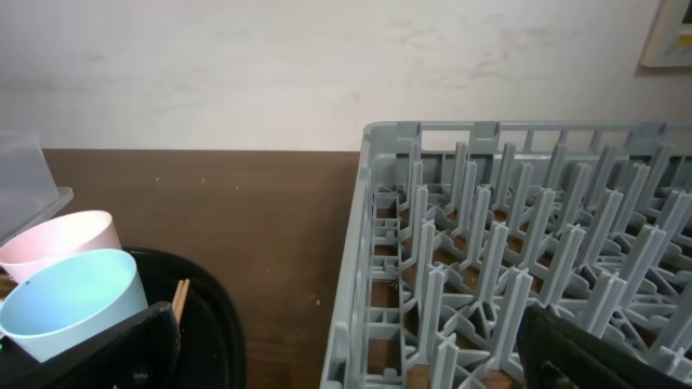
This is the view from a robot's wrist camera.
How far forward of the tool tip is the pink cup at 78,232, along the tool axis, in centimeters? 18.8
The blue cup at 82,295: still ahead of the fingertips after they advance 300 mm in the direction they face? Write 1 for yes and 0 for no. 0
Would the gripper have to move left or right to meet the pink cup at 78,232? left
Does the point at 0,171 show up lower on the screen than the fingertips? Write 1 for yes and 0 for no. 0
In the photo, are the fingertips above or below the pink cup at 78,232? below
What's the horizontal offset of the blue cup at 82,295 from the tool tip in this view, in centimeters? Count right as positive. -19.1
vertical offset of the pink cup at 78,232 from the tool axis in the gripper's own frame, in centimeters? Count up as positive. -8.6
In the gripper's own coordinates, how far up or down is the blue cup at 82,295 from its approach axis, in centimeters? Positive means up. -10.3
